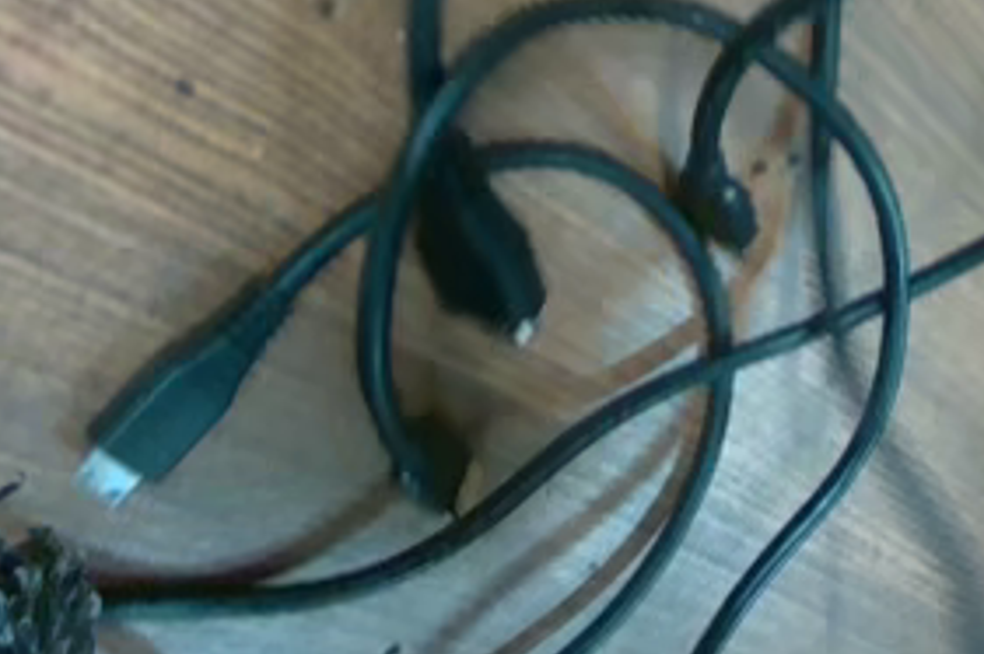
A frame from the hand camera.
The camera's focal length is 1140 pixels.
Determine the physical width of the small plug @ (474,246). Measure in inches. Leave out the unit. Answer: 0.8
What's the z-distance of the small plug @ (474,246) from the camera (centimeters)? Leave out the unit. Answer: 21.8
